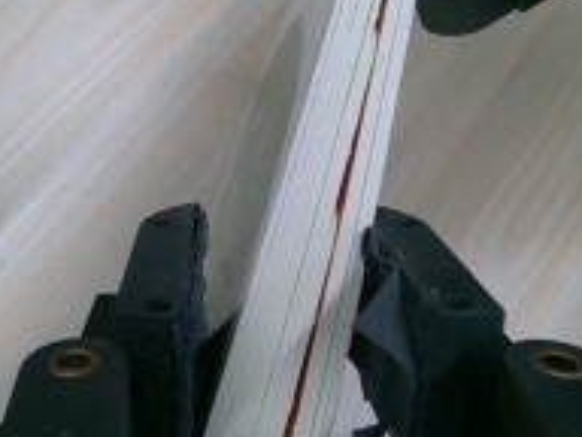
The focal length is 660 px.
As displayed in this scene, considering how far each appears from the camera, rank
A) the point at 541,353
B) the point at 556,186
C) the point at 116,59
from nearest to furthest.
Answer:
the point at 541,353 → the point at 116,59 → the point at 556,186

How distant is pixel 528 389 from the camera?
6.7 cm

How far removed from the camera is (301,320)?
8.4 centimetres

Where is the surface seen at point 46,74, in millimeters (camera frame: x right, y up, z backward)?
(-89, 53, -233)

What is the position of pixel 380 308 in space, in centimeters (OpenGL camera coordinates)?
(1.1, -1.1, -8.4)

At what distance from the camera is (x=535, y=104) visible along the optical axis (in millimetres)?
275

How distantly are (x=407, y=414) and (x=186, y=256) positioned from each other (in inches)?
1.35

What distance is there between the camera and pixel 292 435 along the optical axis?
80mm

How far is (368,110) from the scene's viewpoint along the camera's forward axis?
0.326 feet

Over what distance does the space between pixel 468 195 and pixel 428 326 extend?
18.4 centimetres

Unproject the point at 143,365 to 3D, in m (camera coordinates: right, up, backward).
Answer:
(-0.017, -0.017, -0.073)

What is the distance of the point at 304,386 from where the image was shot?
0.082 meters

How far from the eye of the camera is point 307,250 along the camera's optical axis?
88 millimetres

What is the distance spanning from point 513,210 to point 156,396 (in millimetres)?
206

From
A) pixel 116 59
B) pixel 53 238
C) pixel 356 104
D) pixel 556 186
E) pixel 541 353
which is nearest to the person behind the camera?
pixel 541 353

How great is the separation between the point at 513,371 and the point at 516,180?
7.92 inches

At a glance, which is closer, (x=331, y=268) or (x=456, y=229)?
(x=331, y=268)

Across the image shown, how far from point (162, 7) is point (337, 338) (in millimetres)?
203

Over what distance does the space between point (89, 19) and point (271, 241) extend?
0.192 metres

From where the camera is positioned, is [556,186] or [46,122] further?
[556,186]

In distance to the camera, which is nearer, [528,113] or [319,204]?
[319,204]

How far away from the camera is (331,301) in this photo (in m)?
0.087

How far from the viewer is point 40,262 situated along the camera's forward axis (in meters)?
0.206
